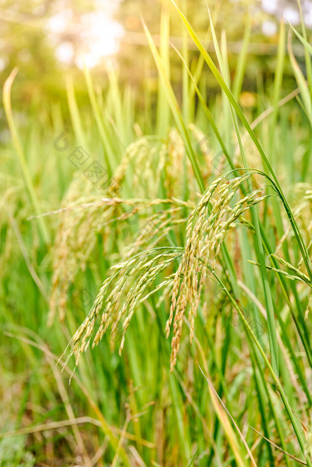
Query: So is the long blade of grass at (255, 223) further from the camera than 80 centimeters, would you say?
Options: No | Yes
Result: No
